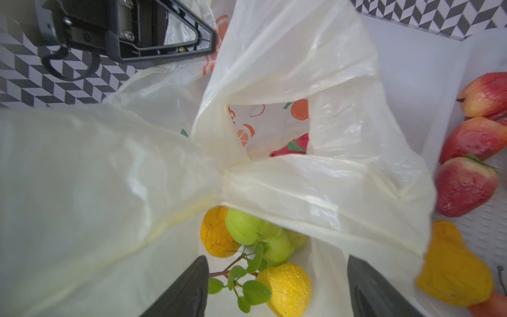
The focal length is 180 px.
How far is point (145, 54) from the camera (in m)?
0.140
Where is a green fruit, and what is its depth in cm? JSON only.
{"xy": [249, 229], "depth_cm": 19.5}
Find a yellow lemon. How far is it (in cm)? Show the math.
Position in the image: (286, 279)
Edge pixels: (271, 298), (310, 280)
Apparent size = sqrt((310 - 271)^2 + (298 - 280)^2) = 43 px
Real size: about 5.0 cm
Depth = focal length * real size / apparent size = 180 * 5.0 / 43 = 20.9 cm
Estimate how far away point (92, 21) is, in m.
0.132
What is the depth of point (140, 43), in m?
0.139
